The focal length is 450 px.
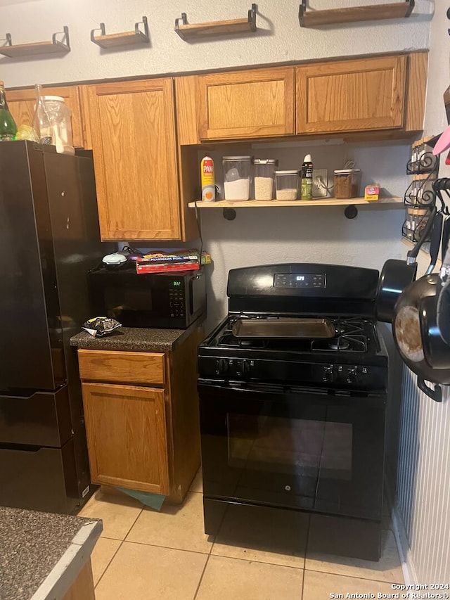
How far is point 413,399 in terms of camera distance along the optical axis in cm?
178

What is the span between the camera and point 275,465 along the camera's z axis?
181cm

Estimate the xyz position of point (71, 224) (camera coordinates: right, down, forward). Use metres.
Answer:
(-0.69, -0.34, 2.03)

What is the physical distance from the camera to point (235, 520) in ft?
6.23

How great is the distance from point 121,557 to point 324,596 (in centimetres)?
84

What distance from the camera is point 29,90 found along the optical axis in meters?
2.14

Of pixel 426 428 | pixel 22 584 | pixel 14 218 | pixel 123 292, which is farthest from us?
pixel 123 292

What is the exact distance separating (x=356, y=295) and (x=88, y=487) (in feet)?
5.25

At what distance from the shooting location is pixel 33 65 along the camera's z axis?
7.00ft

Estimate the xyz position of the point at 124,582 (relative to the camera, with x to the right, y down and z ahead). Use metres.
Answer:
(-0.40, 1.12, 1.78)

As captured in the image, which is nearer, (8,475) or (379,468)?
(379,468)

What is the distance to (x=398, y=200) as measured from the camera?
1899mm

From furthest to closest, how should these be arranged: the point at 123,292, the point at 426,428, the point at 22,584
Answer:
the point at 123,292 → the point at 426,428 → the point at 22,584

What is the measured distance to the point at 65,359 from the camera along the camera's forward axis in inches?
79.0

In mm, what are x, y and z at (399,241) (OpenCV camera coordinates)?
(833, -279, 2156)

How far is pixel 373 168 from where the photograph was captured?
2.10 m

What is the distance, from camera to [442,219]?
1020mm

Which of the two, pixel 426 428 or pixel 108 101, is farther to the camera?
pixel 108 101

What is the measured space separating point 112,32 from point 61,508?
7.12ft

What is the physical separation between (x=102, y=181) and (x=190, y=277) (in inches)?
24.4

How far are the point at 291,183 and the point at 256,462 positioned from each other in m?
1.22

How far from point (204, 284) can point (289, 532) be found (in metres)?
1.22

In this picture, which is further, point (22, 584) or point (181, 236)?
point (181, 236)
